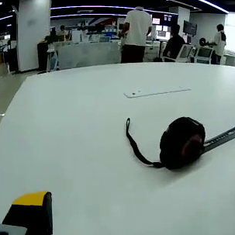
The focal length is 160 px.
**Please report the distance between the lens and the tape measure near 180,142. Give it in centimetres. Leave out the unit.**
24.6

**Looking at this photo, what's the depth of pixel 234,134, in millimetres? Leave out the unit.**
363

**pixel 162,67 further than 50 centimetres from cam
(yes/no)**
Yes

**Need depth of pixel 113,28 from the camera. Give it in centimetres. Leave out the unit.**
553.5

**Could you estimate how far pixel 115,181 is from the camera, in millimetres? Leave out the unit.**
269

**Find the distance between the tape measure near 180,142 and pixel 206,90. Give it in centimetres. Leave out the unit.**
57.7

